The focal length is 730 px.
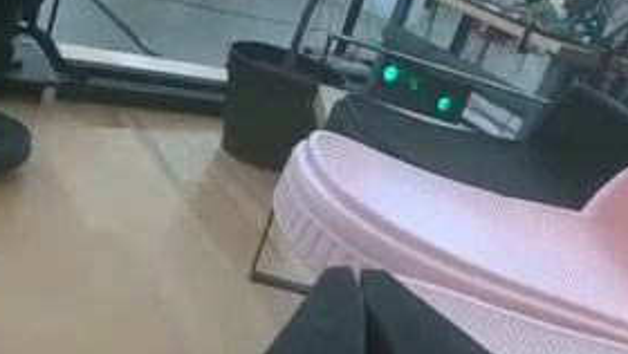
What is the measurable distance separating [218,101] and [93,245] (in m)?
0.345

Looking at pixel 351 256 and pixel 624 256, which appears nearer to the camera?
pixel 351 256

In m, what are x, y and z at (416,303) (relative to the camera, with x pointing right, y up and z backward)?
(0.013, -0.016, -0.091)

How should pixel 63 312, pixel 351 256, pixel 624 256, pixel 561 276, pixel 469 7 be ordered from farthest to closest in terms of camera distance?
pixel 469 7 > pixel 63 312 > pixel 624 256 > pixel 561 276 > pixel 351 256

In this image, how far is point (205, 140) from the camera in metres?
0.731

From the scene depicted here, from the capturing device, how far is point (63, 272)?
1.471 ft

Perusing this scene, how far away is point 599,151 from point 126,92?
1.725ft

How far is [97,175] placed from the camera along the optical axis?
1.907ft

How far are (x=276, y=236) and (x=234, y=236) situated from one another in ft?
0.126

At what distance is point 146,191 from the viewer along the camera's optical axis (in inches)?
23.05

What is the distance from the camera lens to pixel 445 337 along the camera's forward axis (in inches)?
3.18

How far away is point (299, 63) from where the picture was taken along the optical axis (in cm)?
72.0

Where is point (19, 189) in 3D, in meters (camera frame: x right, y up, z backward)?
(-0.216, -0.009, -0.522)

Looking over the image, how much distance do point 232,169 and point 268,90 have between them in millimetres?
82

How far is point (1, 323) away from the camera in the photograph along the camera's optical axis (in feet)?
1.265

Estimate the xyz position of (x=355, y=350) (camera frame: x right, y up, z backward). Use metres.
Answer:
(0.004, -0.018, -0.076)

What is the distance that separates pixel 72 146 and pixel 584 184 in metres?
0.434

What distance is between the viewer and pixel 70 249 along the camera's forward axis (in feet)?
1.548

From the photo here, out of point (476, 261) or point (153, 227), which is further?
point (153, 227)

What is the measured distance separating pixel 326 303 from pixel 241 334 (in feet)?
1.235

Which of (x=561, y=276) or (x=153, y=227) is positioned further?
(x=153, y=227)

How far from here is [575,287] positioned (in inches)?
9.16

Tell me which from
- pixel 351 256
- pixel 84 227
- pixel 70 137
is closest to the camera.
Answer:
pixel 351 256
